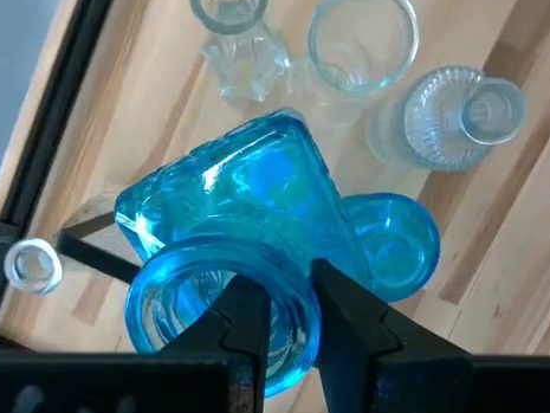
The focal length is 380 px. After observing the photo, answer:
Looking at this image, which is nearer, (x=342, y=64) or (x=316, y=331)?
(x=316, y=331)

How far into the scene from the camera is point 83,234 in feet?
0.614

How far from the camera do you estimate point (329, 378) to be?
84 millimetres

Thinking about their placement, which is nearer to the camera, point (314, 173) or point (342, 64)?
point (314, 173)

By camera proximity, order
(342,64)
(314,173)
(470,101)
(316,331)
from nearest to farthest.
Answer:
(316,331) → (314,173) → (342,64) → (470,101)

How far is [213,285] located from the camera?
0.096 m

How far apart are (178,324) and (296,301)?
34mm

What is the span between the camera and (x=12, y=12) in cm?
114.0

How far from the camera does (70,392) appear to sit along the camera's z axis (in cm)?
3.3

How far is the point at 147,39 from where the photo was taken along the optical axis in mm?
337

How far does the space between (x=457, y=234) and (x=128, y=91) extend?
1.085 ft

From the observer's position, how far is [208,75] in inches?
13.37

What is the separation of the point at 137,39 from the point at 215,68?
9.1 cm

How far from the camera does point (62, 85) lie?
0.333 meters

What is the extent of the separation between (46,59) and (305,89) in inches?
9.19

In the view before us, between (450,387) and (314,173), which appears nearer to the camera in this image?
(450,387)

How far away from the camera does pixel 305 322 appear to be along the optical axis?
0.090 metres

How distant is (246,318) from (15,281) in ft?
0.687

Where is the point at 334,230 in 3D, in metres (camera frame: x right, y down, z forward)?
(0.018, 0.007, 0.116)

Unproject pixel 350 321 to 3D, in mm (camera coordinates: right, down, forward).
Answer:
(14, 21, 70)

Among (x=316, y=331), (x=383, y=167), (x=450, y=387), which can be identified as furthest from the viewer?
(x=383, y=167)

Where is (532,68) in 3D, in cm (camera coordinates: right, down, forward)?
(22.7, -12.2, 34.6)

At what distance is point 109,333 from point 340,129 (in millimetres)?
293
